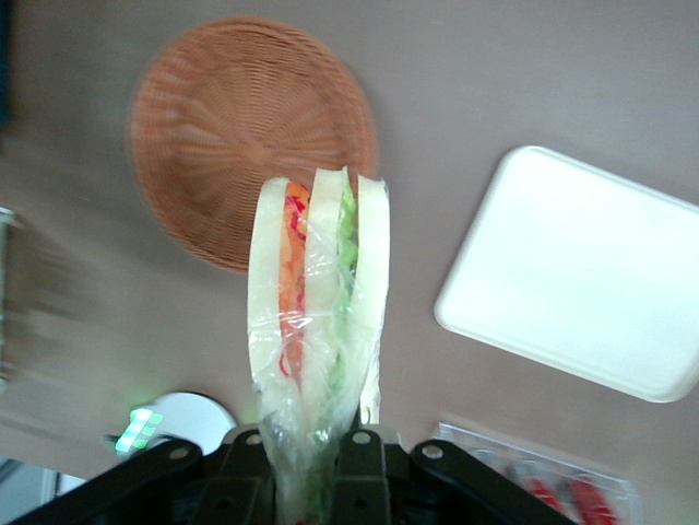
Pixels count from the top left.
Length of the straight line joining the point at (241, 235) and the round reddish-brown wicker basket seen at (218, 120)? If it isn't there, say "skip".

14.7 cm

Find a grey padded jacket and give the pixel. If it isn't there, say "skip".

skip

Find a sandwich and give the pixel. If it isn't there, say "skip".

(318, 306)

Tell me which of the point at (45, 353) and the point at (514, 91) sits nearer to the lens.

the point at (514, 91)

